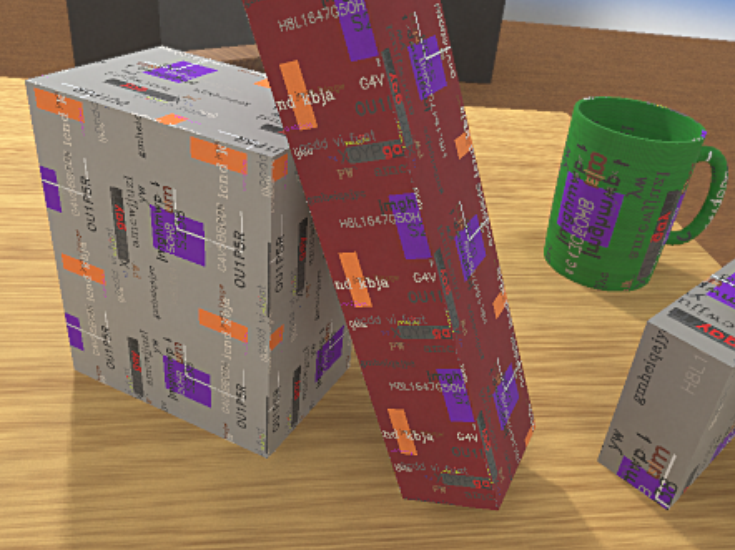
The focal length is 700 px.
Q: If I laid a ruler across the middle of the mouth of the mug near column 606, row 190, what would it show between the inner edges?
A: Around 7 centimetres.
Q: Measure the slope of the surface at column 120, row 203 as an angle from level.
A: Around 90 degrees.
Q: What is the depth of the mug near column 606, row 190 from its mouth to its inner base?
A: Around 10 centimetres.
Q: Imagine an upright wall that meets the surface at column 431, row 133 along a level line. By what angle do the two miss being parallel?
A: Around 23 degrees.
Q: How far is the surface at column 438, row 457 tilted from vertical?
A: Around 0 degrees.
